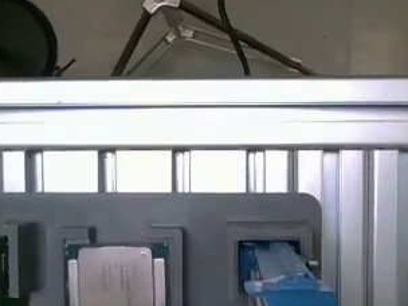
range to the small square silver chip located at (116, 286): 26.5 centimetres
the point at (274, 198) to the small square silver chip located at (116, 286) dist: 9.3 centimetres
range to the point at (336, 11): 109.5 centimetres
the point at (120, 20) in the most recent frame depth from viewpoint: 112.2 centimetres
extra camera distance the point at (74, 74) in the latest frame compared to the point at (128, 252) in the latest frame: 84.8 centimetres
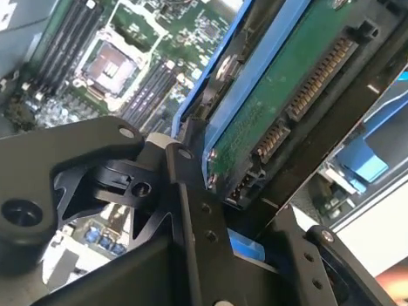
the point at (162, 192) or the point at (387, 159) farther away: The point at (387, 159)
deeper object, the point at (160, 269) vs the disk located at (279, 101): The disk located at (279, 101)
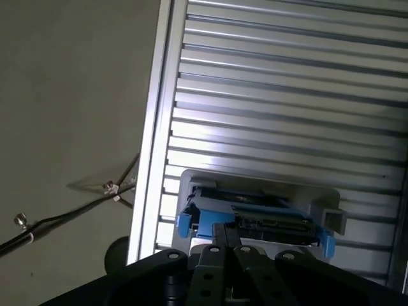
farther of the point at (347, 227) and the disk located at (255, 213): The point at (347, 227)
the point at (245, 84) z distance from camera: 35.0 centimetres
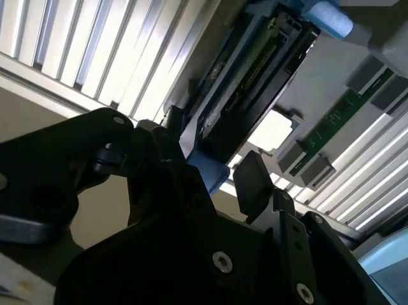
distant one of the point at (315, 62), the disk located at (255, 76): The point at (315, 62)
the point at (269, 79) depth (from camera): 10.4 centimetres
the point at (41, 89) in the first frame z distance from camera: 29.9 centimetres
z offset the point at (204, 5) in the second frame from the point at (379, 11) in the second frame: 34.2 centimetres
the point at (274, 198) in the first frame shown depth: 27.8 centimetres
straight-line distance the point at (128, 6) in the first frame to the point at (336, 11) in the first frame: 42.5 centimetres
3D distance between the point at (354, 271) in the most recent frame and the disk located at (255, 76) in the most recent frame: 8.1 centimetres
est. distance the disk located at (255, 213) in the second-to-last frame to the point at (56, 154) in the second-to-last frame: 118.7 centimetres
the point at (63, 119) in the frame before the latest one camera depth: 115.3 centimetres
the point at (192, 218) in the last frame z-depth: 7.6 centimetres
